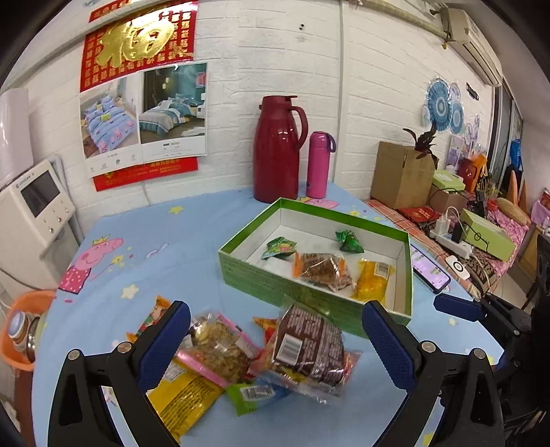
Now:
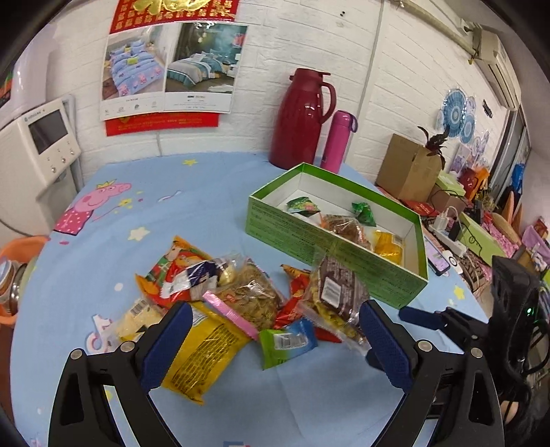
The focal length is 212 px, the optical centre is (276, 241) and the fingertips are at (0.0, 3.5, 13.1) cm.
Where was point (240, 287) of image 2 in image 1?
[208, 345]
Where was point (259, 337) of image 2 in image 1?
[228, 390]
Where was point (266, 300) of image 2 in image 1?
[230, 358]
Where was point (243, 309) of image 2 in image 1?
[212, 366]
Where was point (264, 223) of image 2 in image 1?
[237, 275]
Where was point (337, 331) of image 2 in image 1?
[298, 386]
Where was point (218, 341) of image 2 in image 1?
[193, 393]
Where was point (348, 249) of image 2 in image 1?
[319, 295]
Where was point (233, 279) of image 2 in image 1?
[206, 336]
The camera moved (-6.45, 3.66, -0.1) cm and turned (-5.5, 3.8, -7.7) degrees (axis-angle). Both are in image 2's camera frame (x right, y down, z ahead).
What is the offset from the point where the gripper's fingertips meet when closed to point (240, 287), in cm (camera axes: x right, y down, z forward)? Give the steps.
Same point in image 1: (208, 345)
Lens distortion: too large to triangulate
Estimated depth ≈ 20.1 cm
Right of the camera = (x - centre x) × depth / focal length = (240 - 276) × 20.1 / 212 = -3.4 cm
Down from the camera = (y - centre y) × depth / focal length = (287 - 241) × 20.1 / 212 = 4.4 cm
From the fingertips = (right, down, depth) - fingertips = (-3.4, 4.4, 20.1) - (0.0, 3.5, 13.1) = (-3.4, 0.9, 7.0) cm
Is that point where the fingertips would close? no
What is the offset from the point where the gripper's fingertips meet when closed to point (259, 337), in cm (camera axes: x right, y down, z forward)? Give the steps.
Same point in image 1: (228, 390)
Lens distortion: too large to triangulate
Estimated depth ≈ 18.2 cm
Right of the camera ≈ -1.5 cm
Down from the camera ≈ 8.8 cm
From the fingertips = (right, down, depth) - fingertips = (-1.5, 8.8, 18.2) - (0.0, 3.5, 13.1) = (-1.5, 5.3, 5.1) cm
Is that point where the fingertips would close? no
